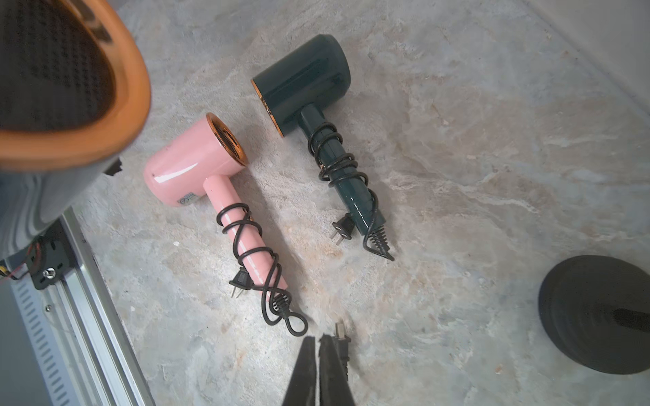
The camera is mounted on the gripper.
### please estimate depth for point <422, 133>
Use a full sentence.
Along the camera's viewing axis, point <422, 133> is 32.7 centimetres out.

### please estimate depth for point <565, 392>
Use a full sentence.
Along the camera's viewing axis, point <565, 392> is 25.4 centimetres out.

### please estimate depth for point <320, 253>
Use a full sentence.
Along the camera's viewing axis, point <320, 253> is 31.0 centimetres out.

